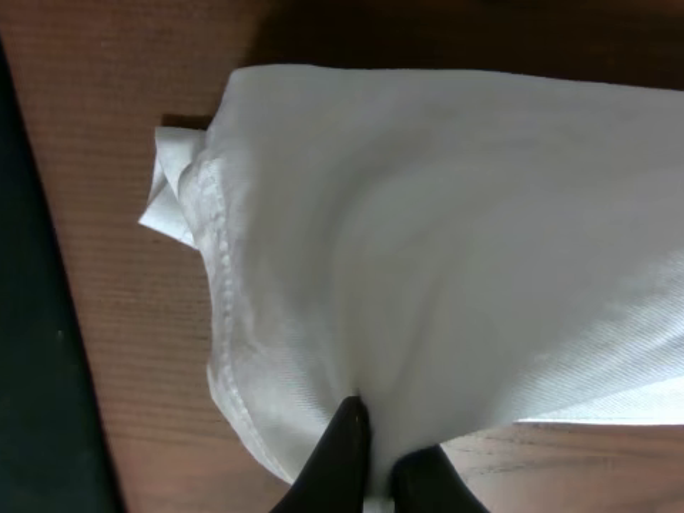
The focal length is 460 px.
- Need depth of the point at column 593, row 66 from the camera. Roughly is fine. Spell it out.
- one hundred thirty-two millimetres
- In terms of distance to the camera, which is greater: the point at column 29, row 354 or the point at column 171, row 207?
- the point at column 29, row 354
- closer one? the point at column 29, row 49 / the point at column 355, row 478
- the point at column 355, row 478
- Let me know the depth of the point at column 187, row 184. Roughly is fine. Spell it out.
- one hundred forty-six millimetres
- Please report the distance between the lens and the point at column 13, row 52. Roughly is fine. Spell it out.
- one hundred forty-four millimetres
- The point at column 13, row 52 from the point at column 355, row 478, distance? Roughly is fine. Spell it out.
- one hundred fifty-seven millimetres
